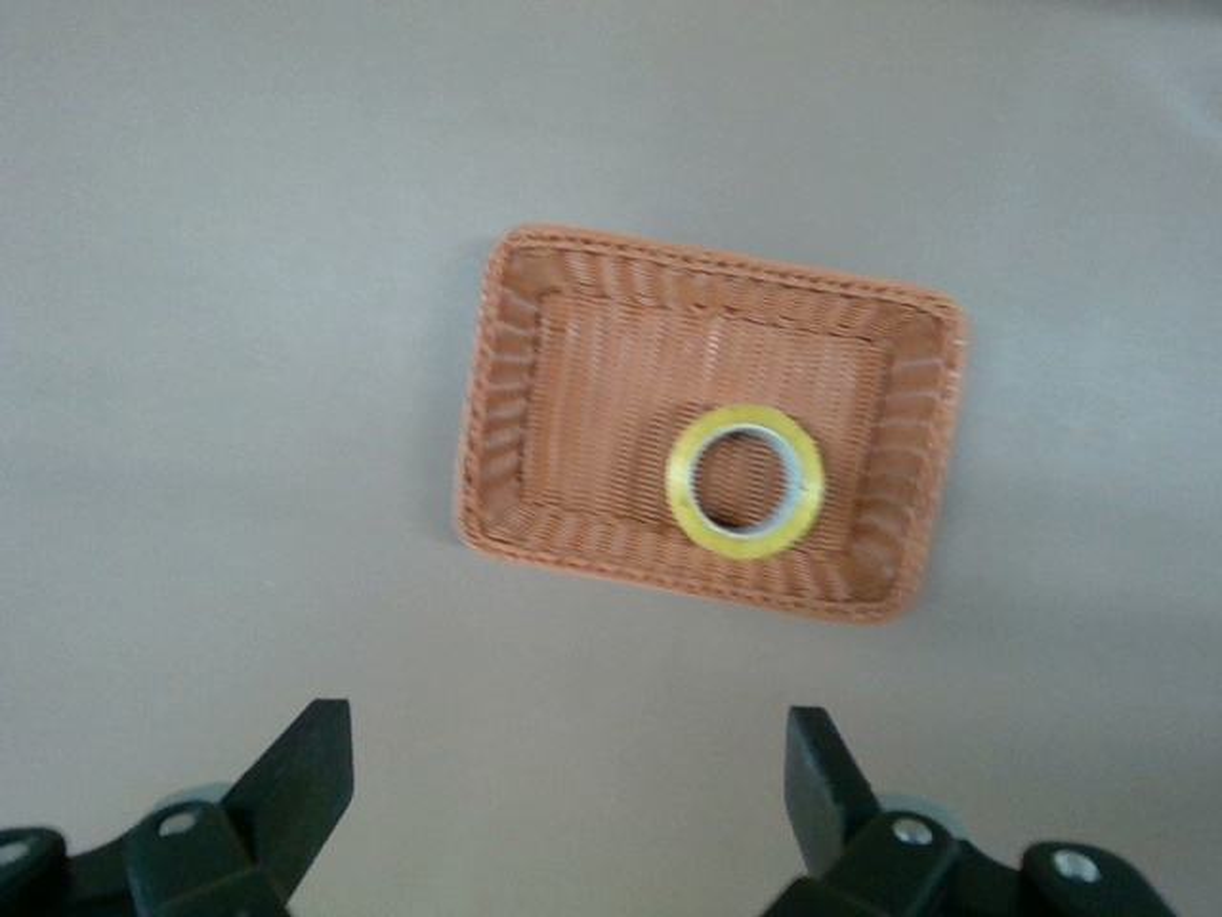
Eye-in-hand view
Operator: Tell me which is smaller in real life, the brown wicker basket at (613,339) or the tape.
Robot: The tape
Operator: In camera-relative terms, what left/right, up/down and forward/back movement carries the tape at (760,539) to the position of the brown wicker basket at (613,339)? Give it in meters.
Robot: 0.11m left, 0.15m up, 0.04m forward
